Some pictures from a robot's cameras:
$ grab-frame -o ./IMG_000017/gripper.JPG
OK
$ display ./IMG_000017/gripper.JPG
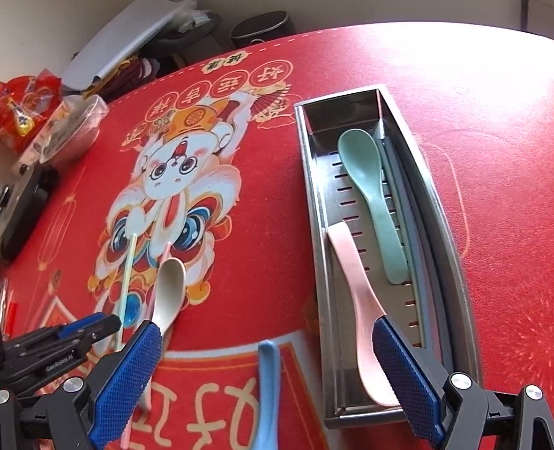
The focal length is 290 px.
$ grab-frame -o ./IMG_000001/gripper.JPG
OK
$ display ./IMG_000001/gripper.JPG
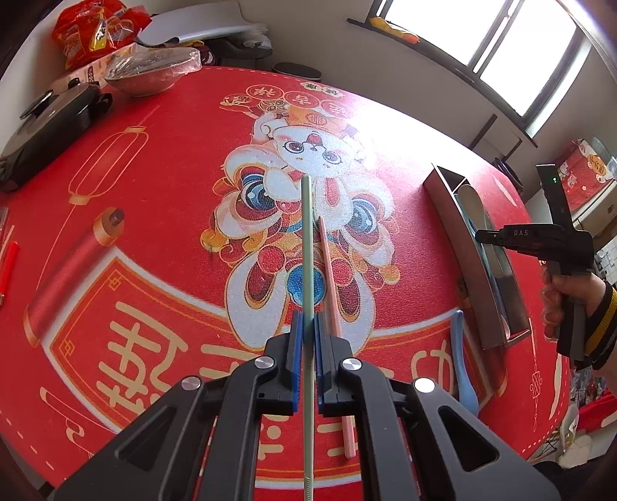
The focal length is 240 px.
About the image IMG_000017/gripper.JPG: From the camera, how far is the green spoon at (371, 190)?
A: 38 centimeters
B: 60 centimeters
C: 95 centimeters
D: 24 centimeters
D: 24 centimeters
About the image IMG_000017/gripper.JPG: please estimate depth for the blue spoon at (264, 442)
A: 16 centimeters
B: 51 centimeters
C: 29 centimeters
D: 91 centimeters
A: 16 centimeters
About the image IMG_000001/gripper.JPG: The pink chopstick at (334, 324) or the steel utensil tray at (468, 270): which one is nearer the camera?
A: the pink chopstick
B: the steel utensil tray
A: the pink chopstick
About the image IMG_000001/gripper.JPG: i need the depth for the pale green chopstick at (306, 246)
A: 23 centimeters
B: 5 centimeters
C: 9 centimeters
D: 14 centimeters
D: 14 centimeters
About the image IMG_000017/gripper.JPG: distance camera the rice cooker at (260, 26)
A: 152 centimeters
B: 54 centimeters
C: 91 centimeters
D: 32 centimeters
C: 91 centimeters
